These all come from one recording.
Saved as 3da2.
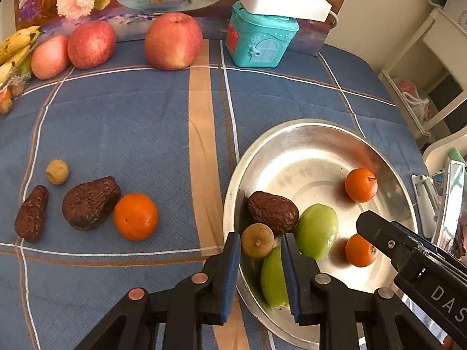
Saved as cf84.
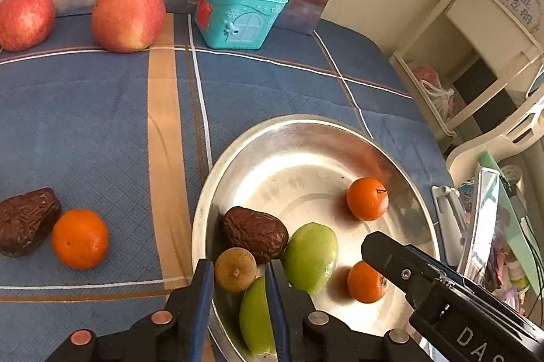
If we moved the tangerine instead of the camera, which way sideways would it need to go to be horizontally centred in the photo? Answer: right
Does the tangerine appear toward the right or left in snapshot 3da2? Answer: left
